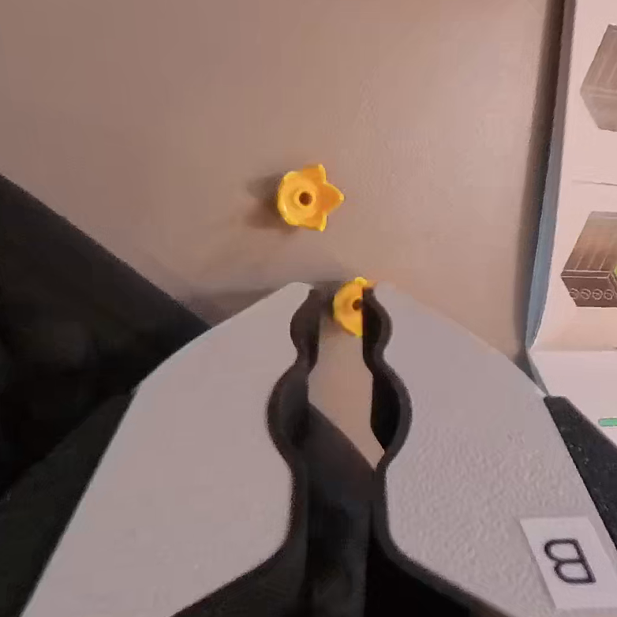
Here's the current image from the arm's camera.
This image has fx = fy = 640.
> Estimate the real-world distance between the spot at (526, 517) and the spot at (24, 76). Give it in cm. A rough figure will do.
Somewhere around 12 cm.
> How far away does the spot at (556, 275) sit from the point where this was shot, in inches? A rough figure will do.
Depth: 6 in.
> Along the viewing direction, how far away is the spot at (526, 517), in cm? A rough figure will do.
7 cm.
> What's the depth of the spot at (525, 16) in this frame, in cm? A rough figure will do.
Close to 16 cm.
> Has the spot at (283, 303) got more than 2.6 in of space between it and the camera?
Yes
